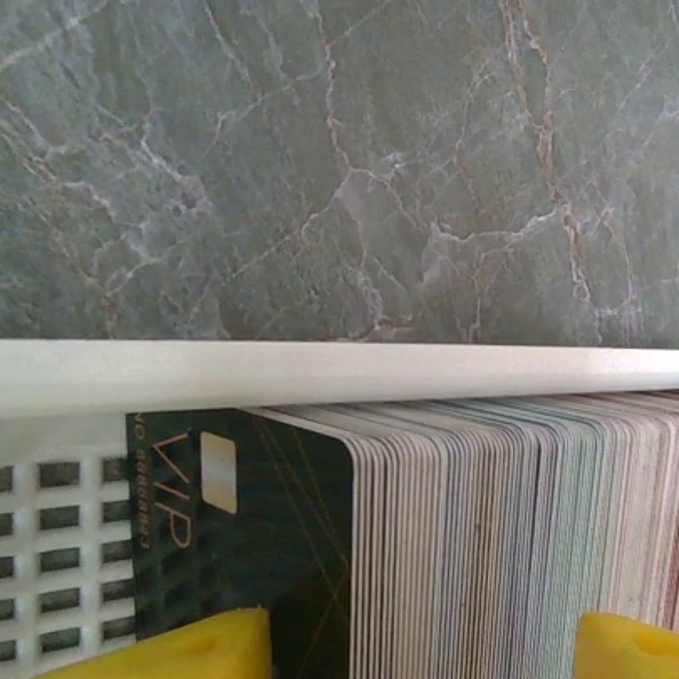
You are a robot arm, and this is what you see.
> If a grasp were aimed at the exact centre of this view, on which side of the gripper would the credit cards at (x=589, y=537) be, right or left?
right
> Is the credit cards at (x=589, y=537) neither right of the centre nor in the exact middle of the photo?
no
